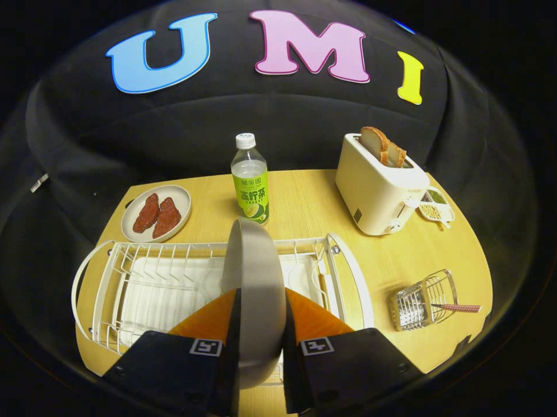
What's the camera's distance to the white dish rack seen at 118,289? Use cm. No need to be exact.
The camera is 24 cm from the white dish rack seen at 118,289.
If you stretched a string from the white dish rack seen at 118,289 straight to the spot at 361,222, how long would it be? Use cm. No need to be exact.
53 cm or so.
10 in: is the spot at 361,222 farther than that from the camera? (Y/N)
Y
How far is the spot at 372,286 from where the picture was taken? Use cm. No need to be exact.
The camera is 29 cm from the spot at 372,286.
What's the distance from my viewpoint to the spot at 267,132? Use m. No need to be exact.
Maybe 0.51 m.
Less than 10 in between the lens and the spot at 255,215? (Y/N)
N
